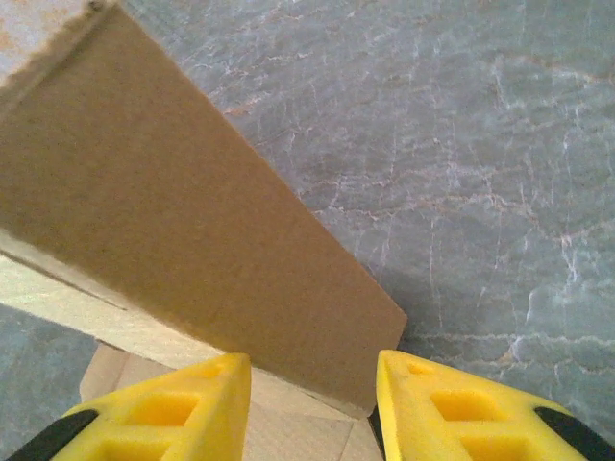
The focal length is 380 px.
more remote of the point at (377, 348) and the point at (123, 419): point at (377, 348)
the point at (572, 196) ↔ the point at (123, 419) distance (centimeters): 16.9
the point at (68, 115) range from camera (centimeters): 6.1
deeper object, the point at (279, 337) vs the point at (171, 309): point at (279, 337)
closer to camera (the point at (338, 380) vs the point at (572, 196)): point at (338, 380)
the point at (171, 309) to the point at (338, 380) straight line (centimeters): 6.9
